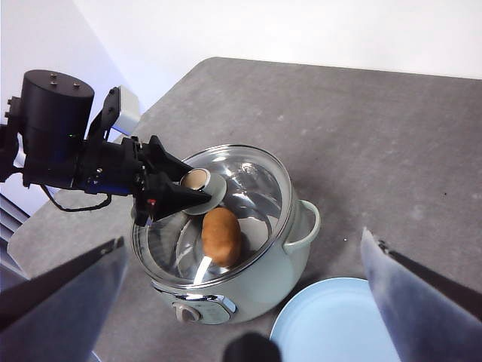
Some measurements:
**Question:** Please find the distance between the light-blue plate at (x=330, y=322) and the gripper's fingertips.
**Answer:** about 14.9 inches

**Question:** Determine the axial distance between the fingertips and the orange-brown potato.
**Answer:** about 12.0 inches

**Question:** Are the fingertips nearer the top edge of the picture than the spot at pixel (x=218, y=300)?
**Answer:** yes

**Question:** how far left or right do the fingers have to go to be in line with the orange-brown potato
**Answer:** 1.4 inches to the left

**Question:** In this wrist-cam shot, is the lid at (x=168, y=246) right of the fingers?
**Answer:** no

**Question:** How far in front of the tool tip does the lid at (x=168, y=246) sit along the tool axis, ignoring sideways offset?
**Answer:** about 13.4 inches

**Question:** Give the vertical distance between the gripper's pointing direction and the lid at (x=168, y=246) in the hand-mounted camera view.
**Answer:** 8.5 inches down

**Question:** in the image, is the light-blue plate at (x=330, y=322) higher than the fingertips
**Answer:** no

